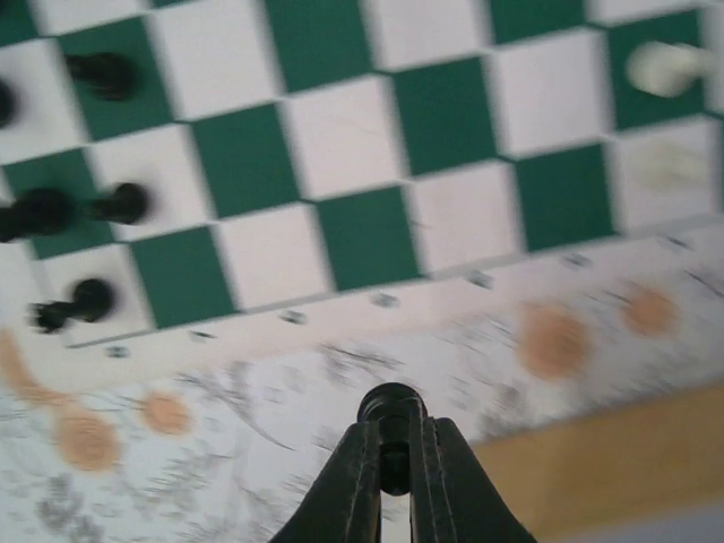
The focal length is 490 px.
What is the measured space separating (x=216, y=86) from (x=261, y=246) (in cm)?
5.8

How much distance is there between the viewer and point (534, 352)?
18.9 centimetres

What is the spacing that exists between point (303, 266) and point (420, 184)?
0.05 m

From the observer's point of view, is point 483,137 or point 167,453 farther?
point 167,453

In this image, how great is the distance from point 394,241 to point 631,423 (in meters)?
0.12

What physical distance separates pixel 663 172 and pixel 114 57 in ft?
0.65

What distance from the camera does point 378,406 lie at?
4.09 inches

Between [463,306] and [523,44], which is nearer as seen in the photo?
[523,44]

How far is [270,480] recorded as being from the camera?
0.21 m

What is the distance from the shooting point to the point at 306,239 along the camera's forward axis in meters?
0.18

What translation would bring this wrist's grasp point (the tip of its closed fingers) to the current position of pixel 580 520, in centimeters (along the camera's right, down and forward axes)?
(6.0, 4.3, 5.1)

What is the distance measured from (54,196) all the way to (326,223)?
0.10 metres

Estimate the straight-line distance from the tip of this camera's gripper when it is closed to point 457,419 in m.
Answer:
0.11

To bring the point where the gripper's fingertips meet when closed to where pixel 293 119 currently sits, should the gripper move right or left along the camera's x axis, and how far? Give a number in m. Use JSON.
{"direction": "left", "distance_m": 0.032}

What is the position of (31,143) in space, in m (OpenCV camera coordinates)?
(-0.121, -0.047, 0.185)

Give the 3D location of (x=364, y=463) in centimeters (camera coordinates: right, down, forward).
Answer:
(0.0, 2.9, 7.4)

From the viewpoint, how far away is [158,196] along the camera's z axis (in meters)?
0.18

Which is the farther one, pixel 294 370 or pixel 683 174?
pixel 294 370

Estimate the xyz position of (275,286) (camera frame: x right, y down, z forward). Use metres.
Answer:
(-0.033, 0.006, 0.190)

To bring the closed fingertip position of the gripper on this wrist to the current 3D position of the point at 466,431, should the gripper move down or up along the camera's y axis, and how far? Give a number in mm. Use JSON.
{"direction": "down", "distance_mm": 32}

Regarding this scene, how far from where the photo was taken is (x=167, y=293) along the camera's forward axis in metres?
0.20

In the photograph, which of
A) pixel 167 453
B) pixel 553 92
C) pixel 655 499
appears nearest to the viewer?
pixel 655 499

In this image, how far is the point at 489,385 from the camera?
19.4 cm

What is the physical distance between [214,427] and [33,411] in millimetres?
78

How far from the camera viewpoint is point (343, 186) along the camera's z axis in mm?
178

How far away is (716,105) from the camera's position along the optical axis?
16.0cm

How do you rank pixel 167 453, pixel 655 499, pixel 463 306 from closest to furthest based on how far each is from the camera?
1. pixel 655 499
2. pixel 463 306
3. pixel 167 453
